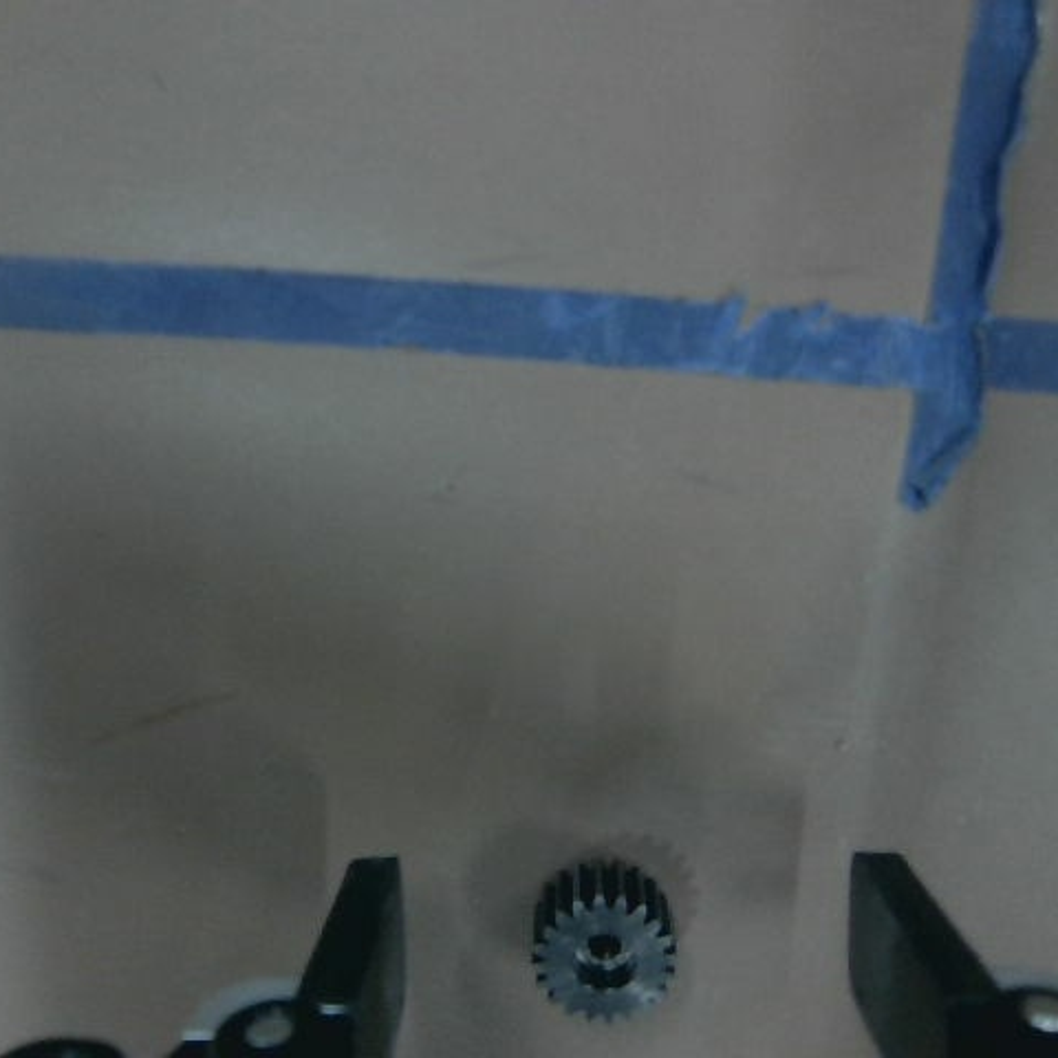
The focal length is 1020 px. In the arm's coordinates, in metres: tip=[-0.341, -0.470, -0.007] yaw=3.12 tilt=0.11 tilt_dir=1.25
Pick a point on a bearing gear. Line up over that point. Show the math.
Bearing gear: pixel (605, 926)
Spot straight below the gripper: (622, 898)
Error right in the image ≈ -0.003 m
Error up in the image ≈ -0.001 m
Image right, in the arm's axes = (cos(yaw), sin(yaw)) = (cos(3.12), sin(3.12)) = (-1.000, 0.022)
Image up, in the arm's axes = (-sin(yaw), cos(yaw)) = (-0.022, -1.000)
Move = error right · image right + error up · image up = -0.003 · (-1.000, 0.022) + (-0.001) · (-0.022, -1.000) = (0.003, 0.001) m
New position = tip + move = (-0.341, -0.470) + (0.003, 0.001) = (-0.338, -0.469) m
Length of the move = √(0.003² + 0.001²) = 0.003 m
Lined up already (within 0.02 m)? 0.003 < 0.02, so yes
